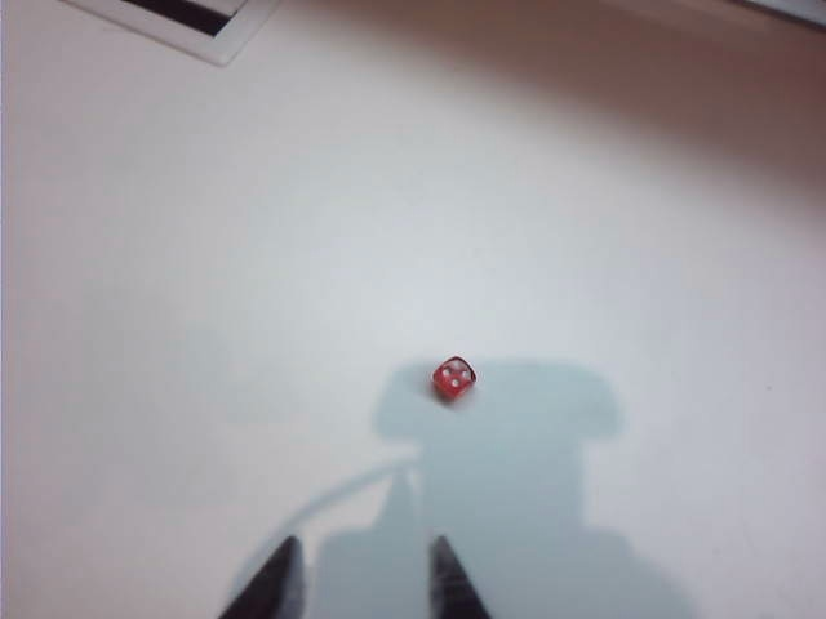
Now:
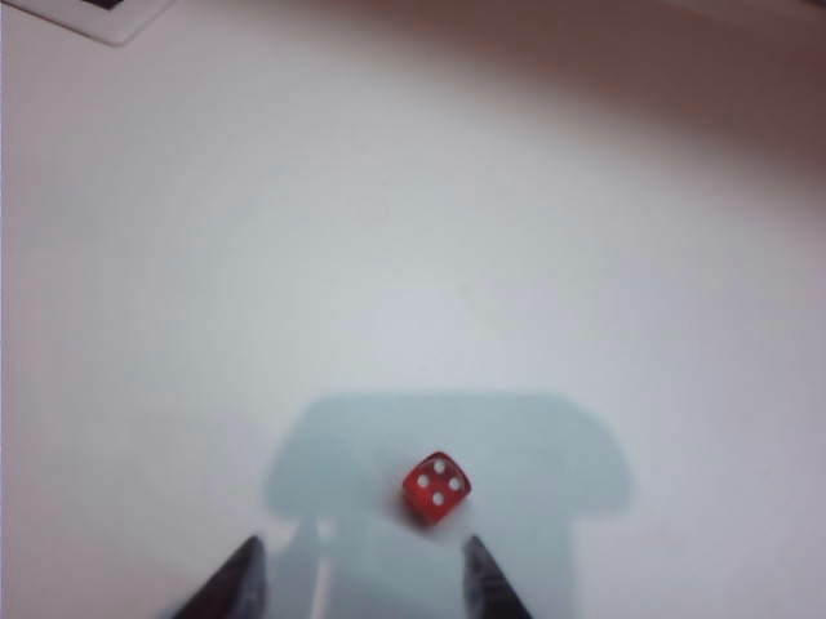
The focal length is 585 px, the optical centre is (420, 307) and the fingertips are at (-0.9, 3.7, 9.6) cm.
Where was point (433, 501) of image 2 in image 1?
[452, 384]
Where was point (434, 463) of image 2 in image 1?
[453, 363]
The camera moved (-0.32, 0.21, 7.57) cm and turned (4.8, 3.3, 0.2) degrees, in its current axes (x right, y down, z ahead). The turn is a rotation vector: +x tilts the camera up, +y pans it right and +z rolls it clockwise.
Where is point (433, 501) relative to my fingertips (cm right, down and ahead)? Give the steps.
Same point in image 1: (452, 384)
Lens distortion: small
With the camera's turn undone = (452, 384) rotated by (-4.8, -3.3, -0.2) degrees = (419, 434)
Shift in y = 434 - 501 = -67 px
Pixels from centre = 434 - 307 = 127 px
Depth = (focal length * move down - pixels from centre * move ahead) / shift = (585 * 0.21 - 127 * 7.57) / (-67) = (122.85 - 961.39) / (-67) = -838.54 / (-67) = 12.5 cm
Right of the camera = (x - centre x) * depth / focal length = (433 - 420) * 12.5 / 585 = 0.3 cm
Down from the camera = (y - centre y) * depth / focal length = (501 - 307) * 12.5 / 585 = 4.1 cm
From the fingertips = (right, down, depth) - fingertips = (0.3, 4.1, 12.5) - (-0.9, 3.7, 9.6) = (1.2, 0.4, 2.9) cm
Between the fingers? no
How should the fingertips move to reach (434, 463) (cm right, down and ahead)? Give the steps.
Same point in image 1: (453, 363)
Lens distortion: small
With the camera's turn undone = (453, 363) rotated by (-4.8, -3.3, -0.2) degrees = (420, 413)
Shift in y = 413 - 463 = -50 px
Pixels from centre = 413 - 307 = 106 px
Depth = (focal length * move down - pixels from centre * move ahead) / shift = (585 * 0.21 - 106 * 7.57) / (-50) = (122.85 - 802.42) / (-50) = -679.57 / (-50) = 13.6 cm
Right of the camera = (x - centre x) * depth / focal length = (434 - 420) * 13.6 / 585 = 0.3 cm
Down from the camera = (y - centre y) * depth / focal length = (463 - 307) * 13.6 / 585 = 3.6 cm
From the fingertips = (right, down, depth) - fingertips = (0.3, 3.6, 13.6) - (-0.9, 3.7, 9.6) = (1.2, -0.1, 4.0) cm
Between the fingers? no
